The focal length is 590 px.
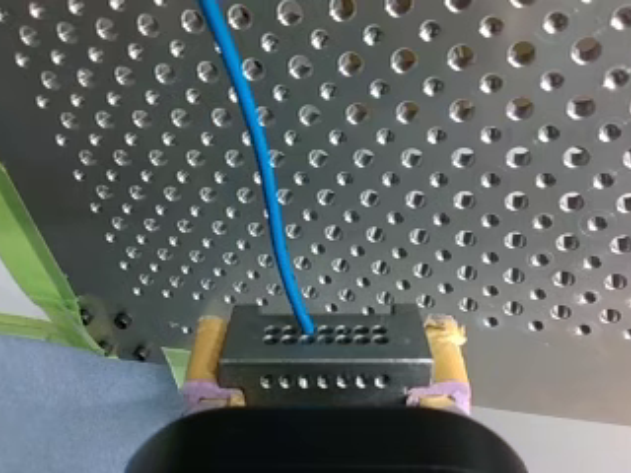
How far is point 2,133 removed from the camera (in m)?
0.298

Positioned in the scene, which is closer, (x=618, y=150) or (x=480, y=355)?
(x=618, y=150)

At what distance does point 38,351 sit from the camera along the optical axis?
0.451 metres

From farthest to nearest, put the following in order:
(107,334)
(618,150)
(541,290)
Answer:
(107,334) → (541,290) → (618,150)

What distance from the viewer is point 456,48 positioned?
0.207 metres

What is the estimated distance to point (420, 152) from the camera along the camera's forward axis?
236 millimetres

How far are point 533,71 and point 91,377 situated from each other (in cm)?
38.3

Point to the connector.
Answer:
[324,369]

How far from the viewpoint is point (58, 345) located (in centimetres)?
43.8

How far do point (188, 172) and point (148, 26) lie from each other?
0.221ft

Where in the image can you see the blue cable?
[269,198]

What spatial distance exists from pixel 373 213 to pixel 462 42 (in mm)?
84

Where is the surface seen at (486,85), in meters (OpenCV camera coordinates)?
(0.061, -0.054, 0.213)

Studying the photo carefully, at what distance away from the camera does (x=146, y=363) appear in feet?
1.392

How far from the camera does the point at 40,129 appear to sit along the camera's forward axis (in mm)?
289

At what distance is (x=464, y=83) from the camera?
0.214 metres

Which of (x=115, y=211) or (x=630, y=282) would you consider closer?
(x=630, y=282)

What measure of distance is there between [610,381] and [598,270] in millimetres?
71

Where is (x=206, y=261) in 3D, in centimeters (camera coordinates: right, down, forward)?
(-5.8, 1.3, 31.4)
